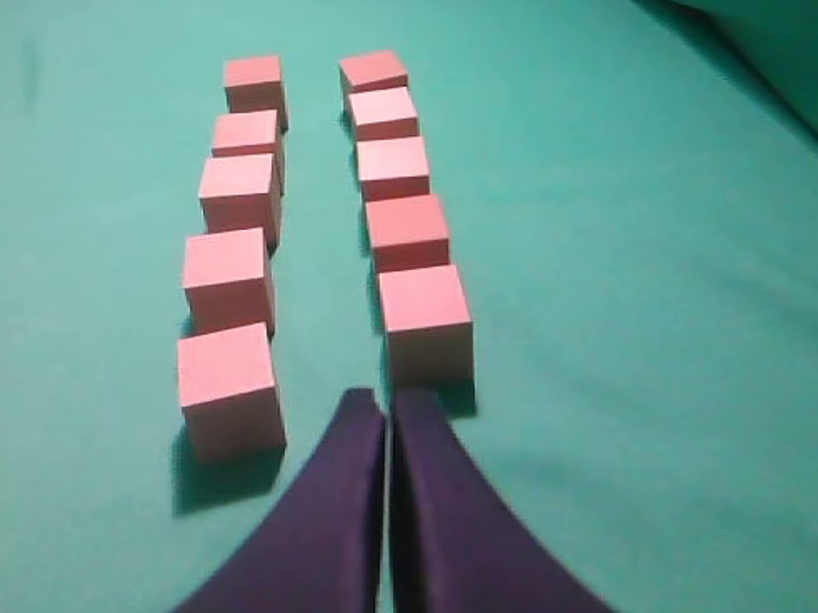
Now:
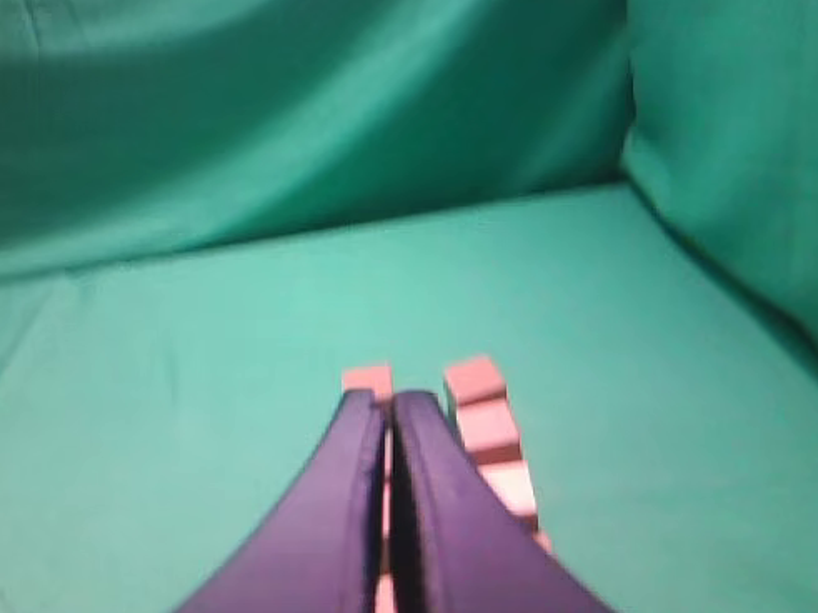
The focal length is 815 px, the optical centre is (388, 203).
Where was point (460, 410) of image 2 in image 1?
[354, 95]
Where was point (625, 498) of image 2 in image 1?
[532, 176]
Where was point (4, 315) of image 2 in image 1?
out of view
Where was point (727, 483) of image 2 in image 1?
[643, 163]
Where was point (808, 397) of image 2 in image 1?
[737, 94]
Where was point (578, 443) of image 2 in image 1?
[486, 132]
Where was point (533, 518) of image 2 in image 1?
[430, 184]
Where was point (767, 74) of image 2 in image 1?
out of view
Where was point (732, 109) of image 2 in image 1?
out of view
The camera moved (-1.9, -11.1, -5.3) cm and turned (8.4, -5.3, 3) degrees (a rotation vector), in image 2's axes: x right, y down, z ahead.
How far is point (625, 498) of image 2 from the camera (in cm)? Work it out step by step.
In image 1: (532, 176)
Lens distortion: small
Corrected for the turn = (532, 176) rotated by (-8.4, 5.3, -3) degrees = (614, 287)
Parallax in y = 287 - 498 = -211 px
Pixels from centre = 287 - 203 = 84 px
Depth = (focal length × move down - pixels from centre × move ahead) / parallax = (815 × (-11.1) - 84 × (-5.3)) / (-211) = (-9046.5 - (-445.2)) / (-211) = -8601.3 / (-211) = 40.8 cm
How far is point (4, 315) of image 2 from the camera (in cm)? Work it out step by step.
In image 1: out of view, so can't triangulate
Estimated depth ≈ 66.1 cm
